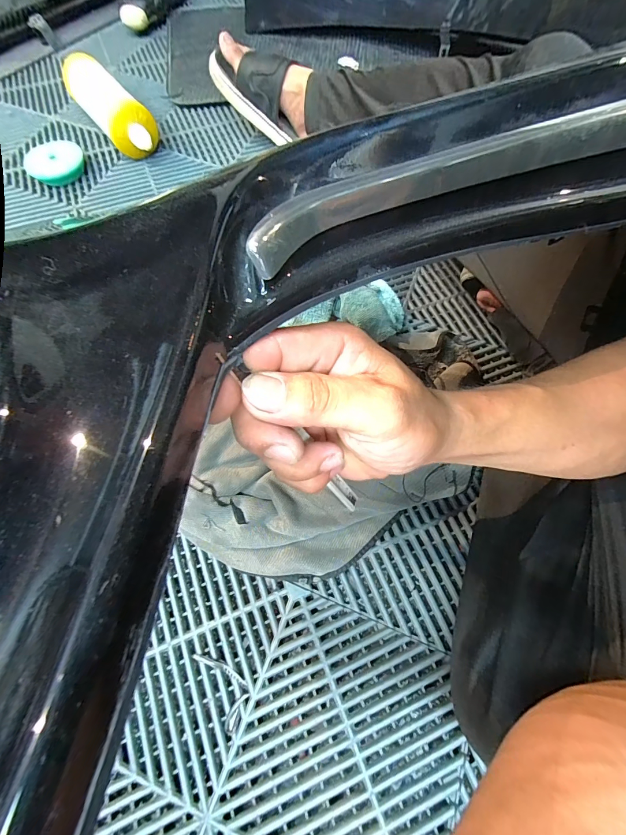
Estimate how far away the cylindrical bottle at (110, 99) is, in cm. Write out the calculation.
Edges: (66, 55), (153, 152)
Real size ≈ 24.0 cm
Size in the image = √((153 - 66)² + (152 - 55)²) = 130 px
Focal length ≈ 350 px
Distance from the camera = focal length × real size / size in the image = 350 × 24.0 / 130 = 64.6 cm
